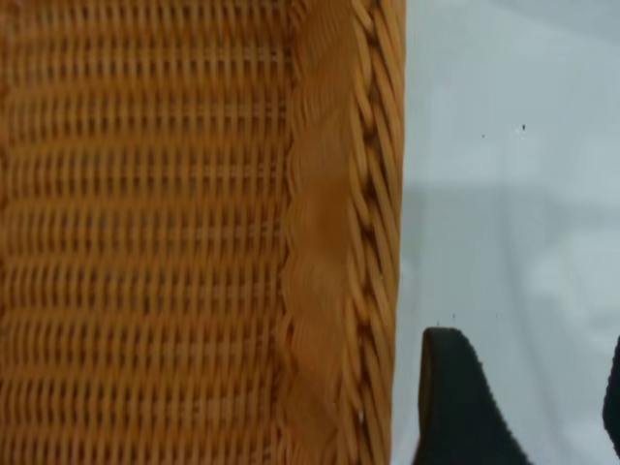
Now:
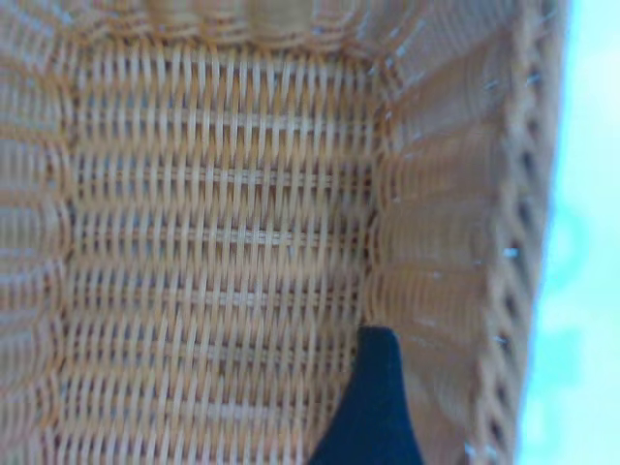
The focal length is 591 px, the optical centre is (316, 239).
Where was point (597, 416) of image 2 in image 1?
out of view
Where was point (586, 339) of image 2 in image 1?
out of view
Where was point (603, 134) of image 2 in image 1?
out of view
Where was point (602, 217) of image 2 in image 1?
out of view
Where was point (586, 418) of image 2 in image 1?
out of view
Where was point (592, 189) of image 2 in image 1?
out of view
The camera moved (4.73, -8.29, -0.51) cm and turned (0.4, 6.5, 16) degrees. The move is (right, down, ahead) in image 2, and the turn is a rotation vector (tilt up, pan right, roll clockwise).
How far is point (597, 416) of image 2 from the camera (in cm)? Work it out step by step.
In image 1: out of view, so can't triangulate
Estimated depth ≈ 26.4 cm
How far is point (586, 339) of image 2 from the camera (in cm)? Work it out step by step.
In image 1: out of view, so can't triangulate
Estimated depth ≈ 26.3 cm
